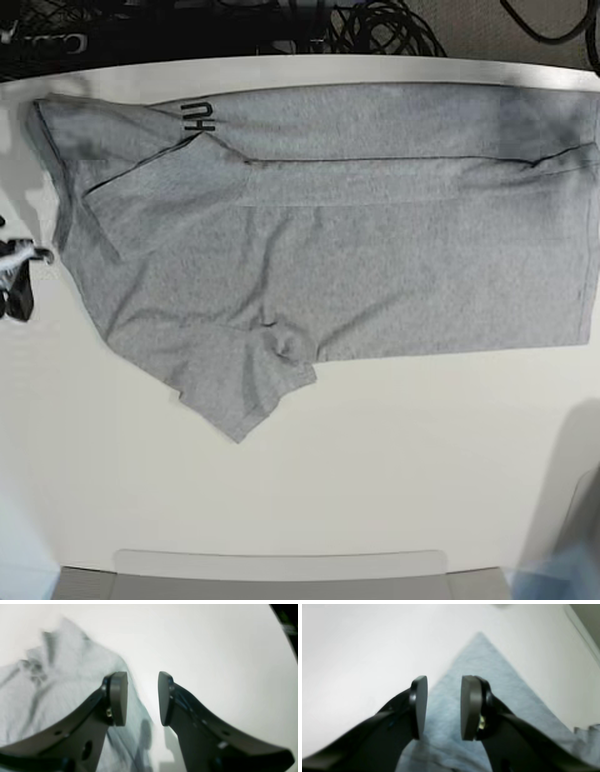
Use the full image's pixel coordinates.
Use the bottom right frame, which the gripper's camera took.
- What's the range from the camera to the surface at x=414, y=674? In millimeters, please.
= 226
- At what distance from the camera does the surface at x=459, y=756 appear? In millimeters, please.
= 228
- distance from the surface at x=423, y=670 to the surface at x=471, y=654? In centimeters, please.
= 9.3
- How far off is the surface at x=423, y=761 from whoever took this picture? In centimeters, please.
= 21.2
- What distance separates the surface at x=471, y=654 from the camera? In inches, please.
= 10.6
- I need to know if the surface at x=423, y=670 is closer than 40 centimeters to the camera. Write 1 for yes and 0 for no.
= 1
